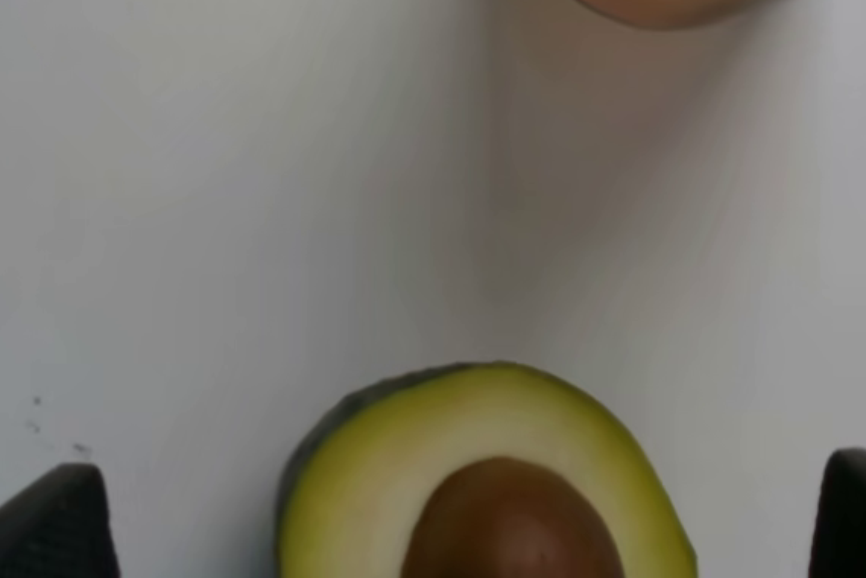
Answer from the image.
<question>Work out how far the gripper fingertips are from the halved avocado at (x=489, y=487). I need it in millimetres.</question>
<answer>8 millimetres</answer>
